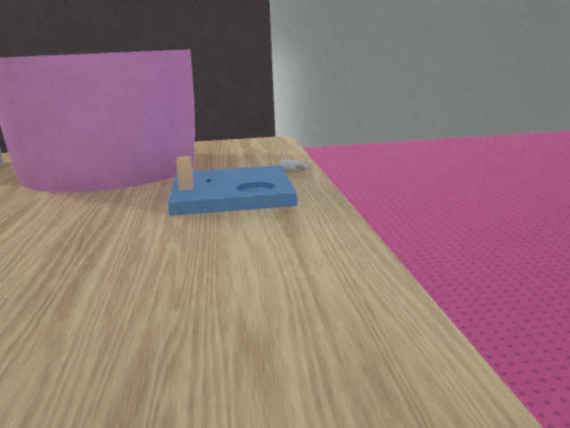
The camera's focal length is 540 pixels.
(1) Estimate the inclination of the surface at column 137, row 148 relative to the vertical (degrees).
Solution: 5 deg
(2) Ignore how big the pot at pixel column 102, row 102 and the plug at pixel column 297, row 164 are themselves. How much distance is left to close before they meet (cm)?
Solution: 9.6 centimeters
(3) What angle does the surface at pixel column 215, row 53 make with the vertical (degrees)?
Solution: 0 deg
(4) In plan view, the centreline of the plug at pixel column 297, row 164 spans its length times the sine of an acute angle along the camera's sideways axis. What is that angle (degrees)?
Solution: 50 deg
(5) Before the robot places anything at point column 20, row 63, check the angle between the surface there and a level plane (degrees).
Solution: 90 deg
